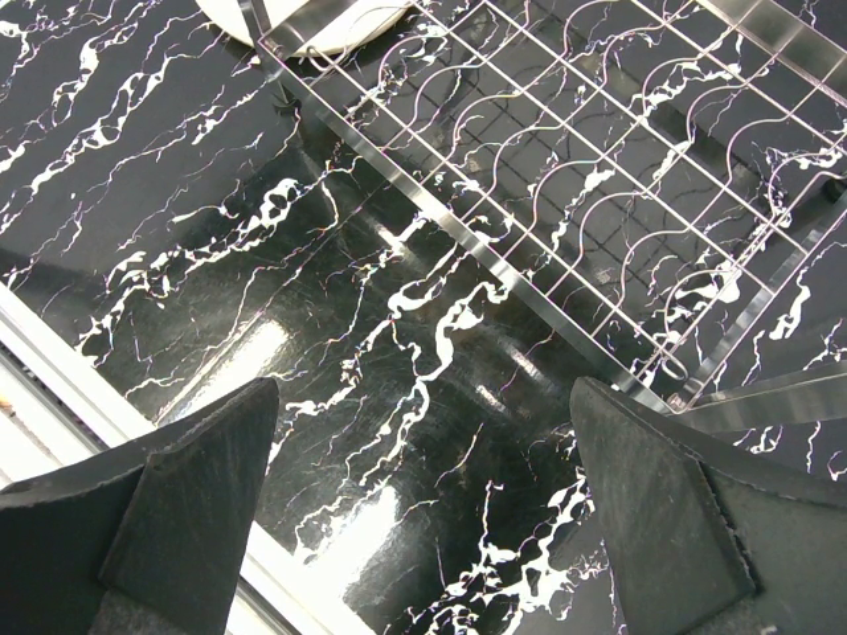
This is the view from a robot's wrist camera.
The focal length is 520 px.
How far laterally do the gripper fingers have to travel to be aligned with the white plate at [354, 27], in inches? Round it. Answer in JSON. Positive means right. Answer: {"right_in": -2}
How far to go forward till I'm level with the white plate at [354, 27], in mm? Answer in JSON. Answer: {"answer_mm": 389}
